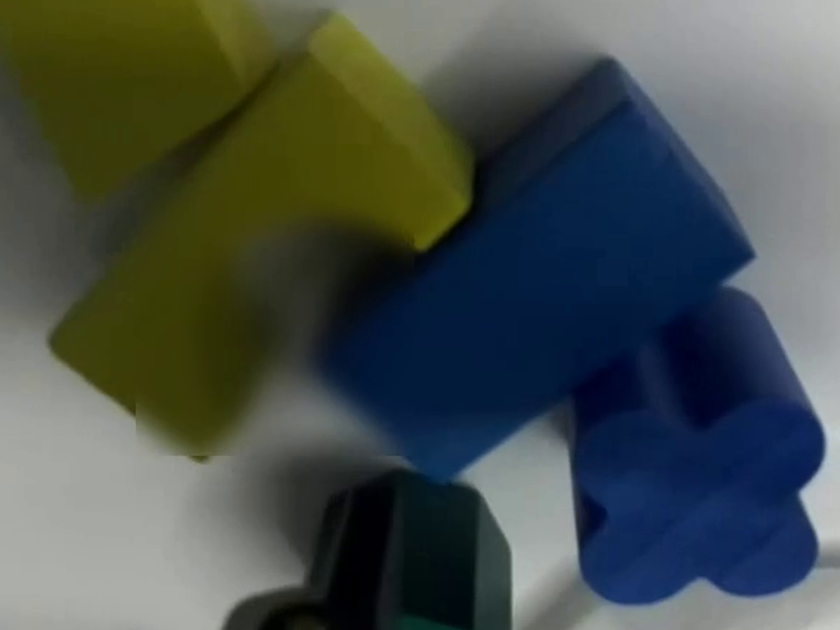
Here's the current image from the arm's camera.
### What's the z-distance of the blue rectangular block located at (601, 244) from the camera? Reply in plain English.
Along the camera's viewing axis, the blue rectangular block located at (601, 244) is 13.5 cm out.

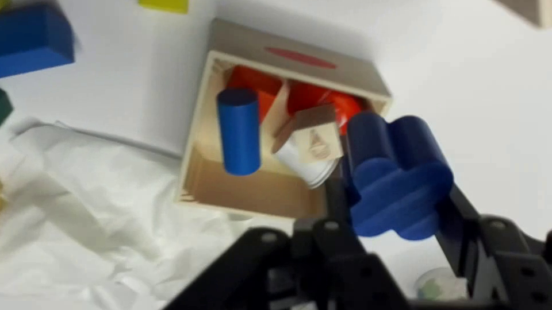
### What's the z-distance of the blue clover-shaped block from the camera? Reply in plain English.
Along the camera's viewing axis, the blue clover-shaped block is 14.6 cm out.

